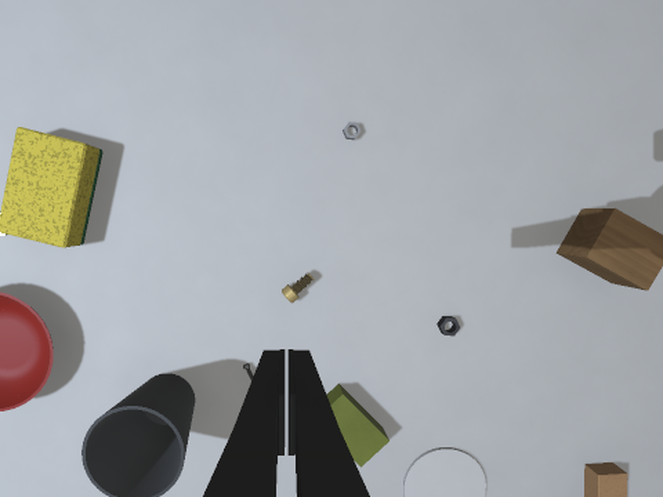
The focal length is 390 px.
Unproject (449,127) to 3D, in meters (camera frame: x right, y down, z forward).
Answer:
(0.123, -0.128, 0.426)

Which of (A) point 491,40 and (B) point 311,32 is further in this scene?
(A) point 491,40

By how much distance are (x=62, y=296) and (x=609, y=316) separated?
60.4 cm

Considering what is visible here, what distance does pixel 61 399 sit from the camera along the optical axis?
0.395m

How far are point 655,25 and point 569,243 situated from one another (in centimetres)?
24.5

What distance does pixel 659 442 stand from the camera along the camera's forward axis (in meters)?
0.490

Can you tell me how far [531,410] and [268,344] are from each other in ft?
1.012

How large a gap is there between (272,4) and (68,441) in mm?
520

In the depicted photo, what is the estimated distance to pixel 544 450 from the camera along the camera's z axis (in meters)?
0.473

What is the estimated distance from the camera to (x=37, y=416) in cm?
39.3

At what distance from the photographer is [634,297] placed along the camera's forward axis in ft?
1.543

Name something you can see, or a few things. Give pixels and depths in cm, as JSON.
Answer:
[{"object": "block", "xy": [357, 425], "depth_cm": 41.3}, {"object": "nut", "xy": [351, 124], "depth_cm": 40.3}, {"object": "bolt", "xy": [297, 287], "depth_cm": 40.5}, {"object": "cup", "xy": [141, 439], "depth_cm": 37.8}, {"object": "coaster", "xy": [444, 475], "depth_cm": 45.6}, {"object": "sponge", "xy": [49, 188], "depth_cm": 34.2}]

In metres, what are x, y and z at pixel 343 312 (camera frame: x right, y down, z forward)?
(0.011, 0.071, 0.428)

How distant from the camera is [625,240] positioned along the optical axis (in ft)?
1.362

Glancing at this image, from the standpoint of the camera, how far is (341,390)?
1.376 ft

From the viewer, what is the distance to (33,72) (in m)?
0.364
